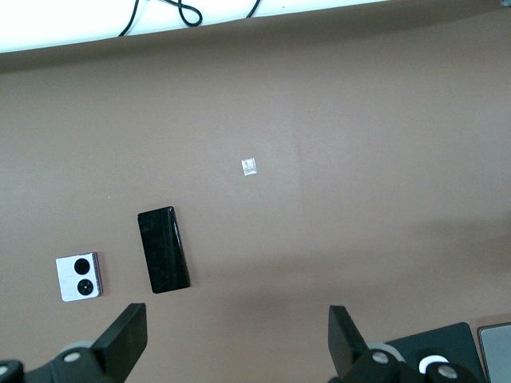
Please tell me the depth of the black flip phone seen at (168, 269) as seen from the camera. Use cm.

58.6

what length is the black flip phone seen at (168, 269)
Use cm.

15.5

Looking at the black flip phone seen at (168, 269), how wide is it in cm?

7.3

